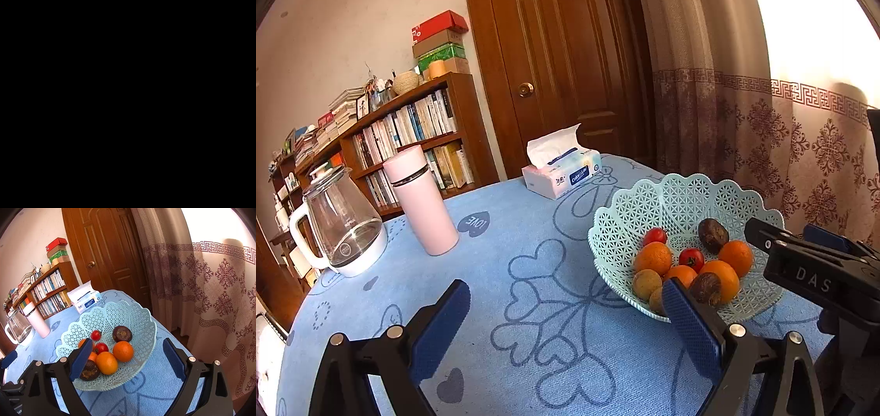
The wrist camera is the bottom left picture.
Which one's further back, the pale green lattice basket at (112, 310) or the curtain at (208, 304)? curtain
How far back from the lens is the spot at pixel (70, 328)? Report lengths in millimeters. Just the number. 225
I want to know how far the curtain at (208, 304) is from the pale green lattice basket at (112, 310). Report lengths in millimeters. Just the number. 453
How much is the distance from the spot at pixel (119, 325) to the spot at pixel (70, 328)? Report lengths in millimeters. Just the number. 131
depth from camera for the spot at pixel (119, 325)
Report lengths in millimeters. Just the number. 248
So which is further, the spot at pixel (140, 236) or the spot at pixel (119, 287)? spot at pixel (119, 287)
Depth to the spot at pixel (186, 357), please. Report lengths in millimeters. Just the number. 69
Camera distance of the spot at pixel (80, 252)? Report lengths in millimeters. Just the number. 896
